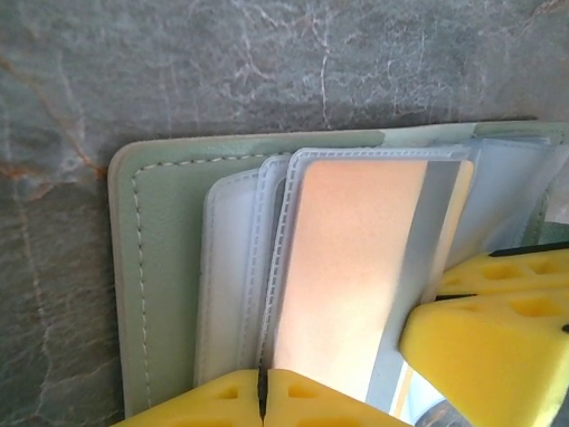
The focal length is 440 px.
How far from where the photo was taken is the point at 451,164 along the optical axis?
11.4cm

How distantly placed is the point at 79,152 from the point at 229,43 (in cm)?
2.9

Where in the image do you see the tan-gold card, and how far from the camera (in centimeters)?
(351,262), 10.0 centimeters

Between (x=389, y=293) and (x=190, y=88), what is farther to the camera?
(x=389, y=293)

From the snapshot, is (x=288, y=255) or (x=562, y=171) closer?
(x=288, y=255)

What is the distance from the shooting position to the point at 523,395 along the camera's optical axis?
0.099m

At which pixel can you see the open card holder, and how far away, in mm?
(154, 295), 74 mm

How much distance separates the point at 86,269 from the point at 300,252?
0.041 m

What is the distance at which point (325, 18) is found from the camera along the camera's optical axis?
8.1cm

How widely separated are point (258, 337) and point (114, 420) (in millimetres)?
32

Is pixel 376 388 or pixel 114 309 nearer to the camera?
pixel 114 309

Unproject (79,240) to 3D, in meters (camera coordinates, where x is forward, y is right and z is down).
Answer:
(0.065, -0.031, 0.004)

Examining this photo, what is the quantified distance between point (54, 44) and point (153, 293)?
41mm

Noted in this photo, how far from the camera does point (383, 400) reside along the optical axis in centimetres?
13.2

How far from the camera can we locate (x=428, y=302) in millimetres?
122

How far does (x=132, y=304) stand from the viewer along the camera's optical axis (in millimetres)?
72

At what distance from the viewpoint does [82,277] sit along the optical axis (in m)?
0.067

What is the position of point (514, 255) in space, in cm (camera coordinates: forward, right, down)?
(13.9, 7.1, 1.3)

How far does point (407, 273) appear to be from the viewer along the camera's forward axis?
11.4 cm
